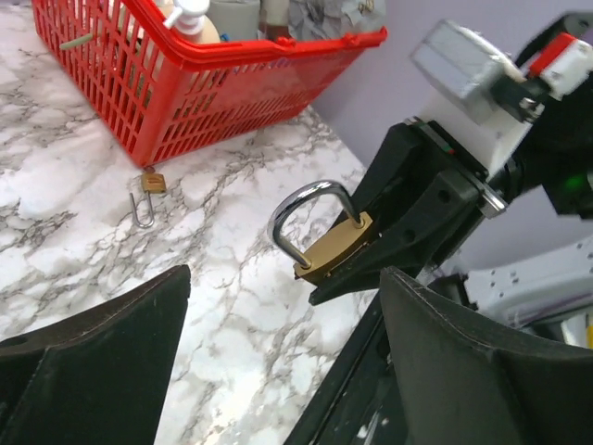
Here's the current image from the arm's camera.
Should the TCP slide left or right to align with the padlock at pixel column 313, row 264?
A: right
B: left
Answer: A: right
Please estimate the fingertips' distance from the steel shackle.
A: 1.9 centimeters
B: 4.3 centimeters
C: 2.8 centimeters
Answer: B: 4.3 centimeters
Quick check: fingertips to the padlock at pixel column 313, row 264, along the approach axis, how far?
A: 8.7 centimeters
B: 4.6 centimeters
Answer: B: 4.6 centimeters
